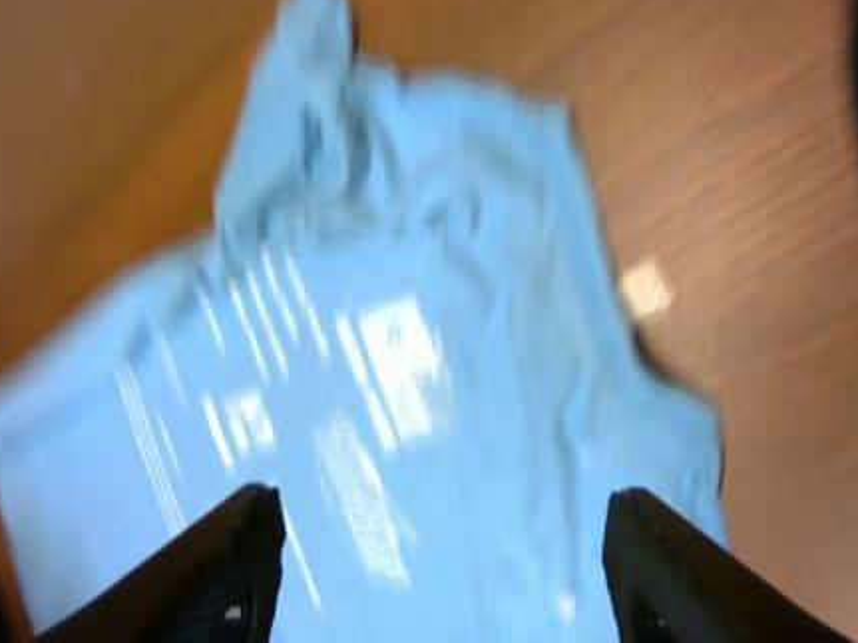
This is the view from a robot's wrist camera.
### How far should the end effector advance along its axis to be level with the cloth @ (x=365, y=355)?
approx. 31.9 centimetres

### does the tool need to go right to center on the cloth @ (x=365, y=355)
no

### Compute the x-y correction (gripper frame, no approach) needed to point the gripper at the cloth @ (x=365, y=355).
left: 5.6 centimetres / down: 16.4 centimetres

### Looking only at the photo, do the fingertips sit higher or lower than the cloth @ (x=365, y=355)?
lower

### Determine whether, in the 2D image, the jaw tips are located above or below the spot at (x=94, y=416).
below

